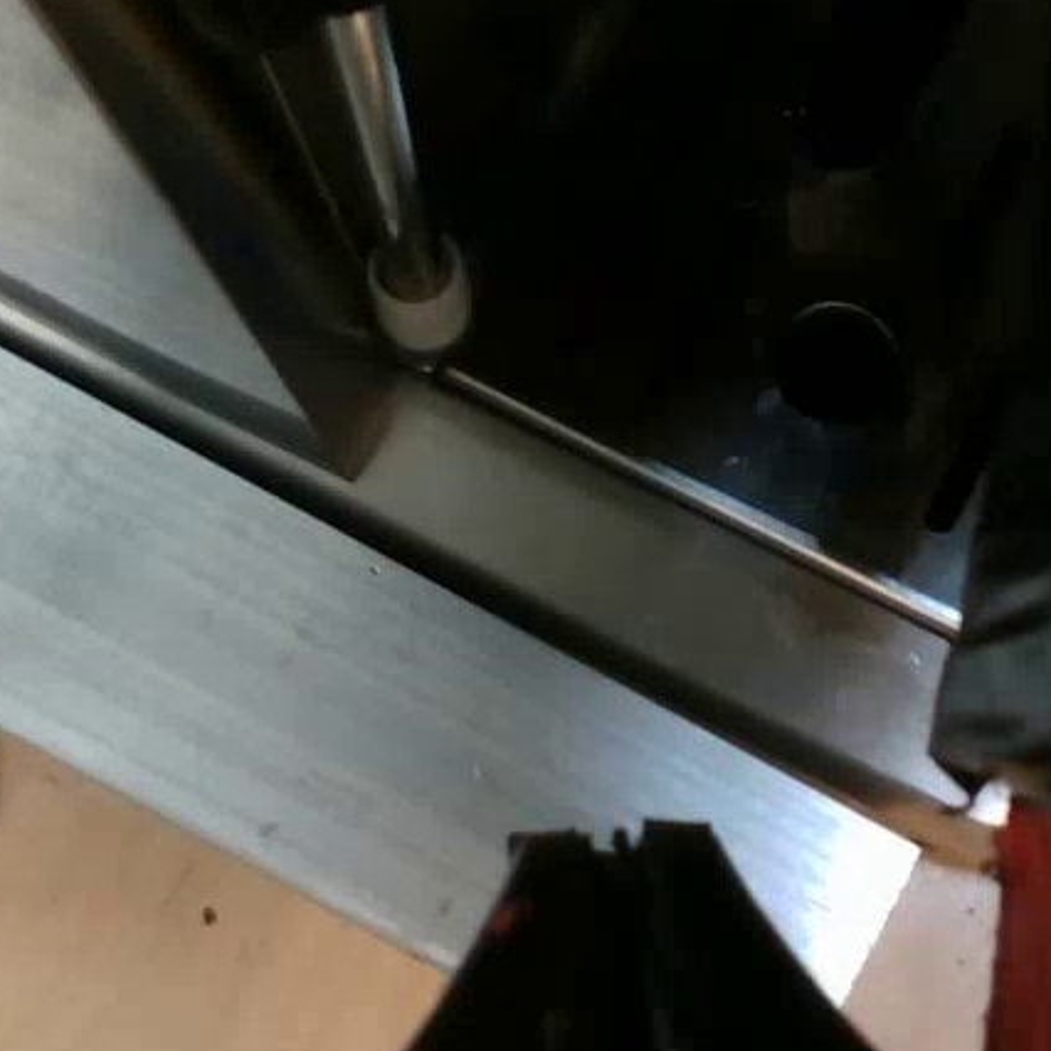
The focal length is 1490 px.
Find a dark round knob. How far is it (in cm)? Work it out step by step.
Location: (840, 358)
Edges: (773, 363), (904, 363)
Apparent size = 904 − 773 = 131 px
Actual size ≈ 2.0 cm
Depth = focal length × actual size / apparent size = 1490 × 2.0 / 131 = 22.7 cm
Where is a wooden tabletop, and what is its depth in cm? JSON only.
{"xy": [136, 995], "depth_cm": 26.4}
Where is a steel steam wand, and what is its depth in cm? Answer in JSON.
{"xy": [383, 168], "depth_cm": 15.6}
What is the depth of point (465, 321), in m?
0.202
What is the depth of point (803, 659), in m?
0.222
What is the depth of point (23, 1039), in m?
0.262
